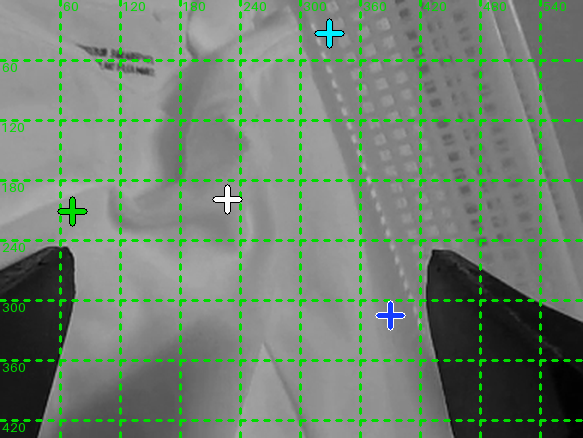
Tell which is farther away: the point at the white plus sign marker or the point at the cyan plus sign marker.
The point at the cyan plus sign marker
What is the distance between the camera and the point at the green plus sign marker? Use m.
0.177 m
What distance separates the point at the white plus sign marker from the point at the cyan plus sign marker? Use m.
0.190 m
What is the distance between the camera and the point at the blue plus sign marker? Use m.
0.379 m
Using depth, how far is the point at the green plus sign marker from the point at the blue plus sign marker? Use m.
0.243 m
